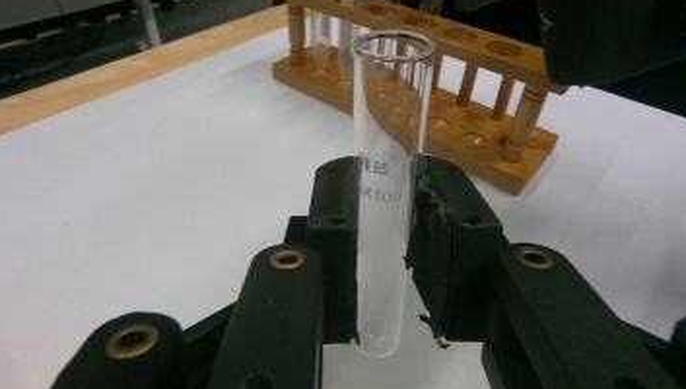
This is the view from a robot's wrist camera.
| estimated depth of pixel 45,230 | 252mm |
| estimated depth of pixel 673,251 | 254mm |
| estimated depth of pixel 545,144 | 304mm |
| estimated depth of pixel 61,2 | 1424mm |
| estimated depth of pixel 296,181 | 289mm |
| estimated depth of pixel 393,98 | 70mm |
